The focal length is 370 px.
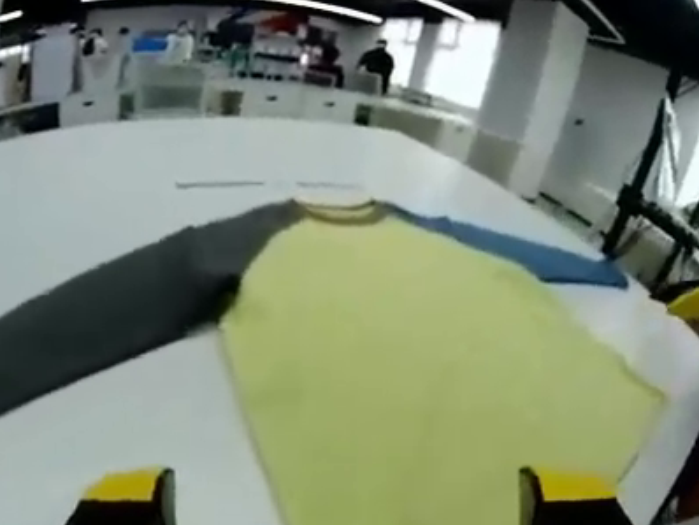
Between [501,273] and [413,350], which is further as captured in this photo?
[501,273]

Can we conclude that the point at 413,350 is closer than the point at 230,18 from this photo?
Yes

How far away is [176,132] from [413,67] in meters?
5.78

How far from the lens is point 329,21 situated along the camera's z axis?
532.7 cm

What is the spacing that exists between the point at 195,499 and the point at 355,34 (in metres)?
6.80

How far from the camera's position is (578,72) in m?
3.53

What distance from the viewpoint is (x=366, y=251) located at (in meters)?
0.38

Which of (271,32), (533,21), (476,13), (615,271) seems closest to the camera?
(615,271)

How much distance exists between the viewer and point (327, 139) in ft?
2.88

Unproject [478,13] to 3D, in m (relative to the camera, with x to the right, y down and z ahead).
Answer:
(1.835, -3.696, 4.290)

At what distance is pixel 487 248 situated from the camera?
1.509 feet

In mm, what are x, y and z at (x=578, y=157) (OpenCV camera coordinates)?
(2923, -1460, 4026)

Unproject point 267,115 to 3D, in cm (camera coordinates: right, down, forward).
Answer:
(-53.0, -99.1, 230.1)

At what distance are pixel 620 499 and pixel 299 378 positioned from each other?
9.30 inches

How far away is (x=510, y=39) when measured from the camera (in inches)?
143.84

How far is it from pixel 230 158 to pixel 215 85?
1971mm

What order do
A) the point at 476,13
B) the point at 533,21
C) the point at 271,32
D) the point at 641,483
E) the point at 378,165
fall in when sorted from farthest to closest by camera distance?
the point at 271,32 → the point at 476,13 → the point at 533,21 → the point at 378,165 → the point at 641,483

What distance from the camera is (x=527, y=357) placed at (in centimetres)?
27.8

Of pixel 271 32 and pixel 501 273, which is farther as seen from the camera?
pixel 271 32

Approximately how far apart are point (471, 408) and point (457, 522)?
8.4 centimetres

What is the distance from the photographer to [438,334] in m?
0.28

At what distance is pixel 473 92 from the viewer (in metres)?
4.62

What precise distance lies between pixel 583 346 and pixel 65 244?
20.77 inches
